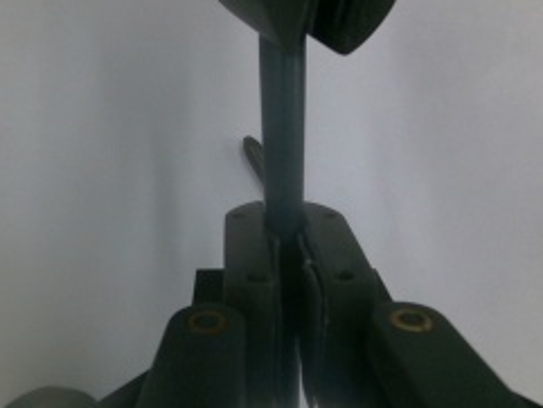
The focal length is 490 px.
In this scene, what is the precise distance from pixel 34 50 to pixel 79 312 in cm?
10.7

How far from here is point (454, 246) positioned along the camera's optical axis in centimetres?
18.6

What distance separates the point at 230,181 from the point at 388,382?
4.98 inches

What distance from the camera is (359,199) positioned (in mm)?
187

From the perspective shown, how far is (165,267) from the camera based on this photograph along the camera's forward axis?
0.17 meters

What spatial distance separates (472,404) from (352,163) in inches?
5.62

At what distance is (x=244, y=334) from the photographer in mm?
67

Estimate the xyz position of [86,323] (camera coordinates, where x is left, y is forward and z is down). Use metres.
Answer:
(0.061, 0.157, 0.039)

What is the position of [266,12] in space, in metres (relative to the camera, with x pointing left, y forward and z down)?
(0.001, 0.061, -0.024)

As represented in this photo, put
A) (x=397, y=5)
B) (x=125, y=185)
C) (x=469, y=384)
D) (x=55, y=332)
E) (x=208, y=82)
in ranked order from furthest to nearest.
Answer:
(x=397, y=5) > (x=208, y=82) > (x=125, y=185) > (x=55, y=332) > (x=469, y=384)

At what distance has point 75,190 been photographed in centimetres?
17.2

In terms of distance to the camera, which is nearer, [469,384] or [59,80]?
[469,384]

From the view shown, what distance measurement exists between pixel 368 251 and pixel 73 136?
0.385ft

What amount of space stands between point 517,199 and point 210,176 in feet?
0.39

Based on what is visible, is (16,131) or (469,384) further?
(16,131)

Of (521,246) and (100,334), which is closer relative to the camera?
(100,334)

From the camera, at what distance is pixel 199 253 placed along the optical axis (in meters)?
0.17

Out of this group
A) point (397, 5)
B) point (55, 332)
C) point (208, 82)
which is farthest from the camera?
point (397, 5)

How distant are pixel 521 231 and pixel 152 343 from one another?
0.14 metres

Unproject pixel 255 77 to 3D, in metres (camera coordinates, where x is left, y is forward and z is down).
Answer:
(0.007, 0.200, -0.051)

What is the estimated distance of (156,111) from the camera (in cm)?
18.8

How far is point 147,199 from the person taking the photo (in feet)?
0.57

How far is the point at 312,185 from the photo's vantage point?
18.6 cm
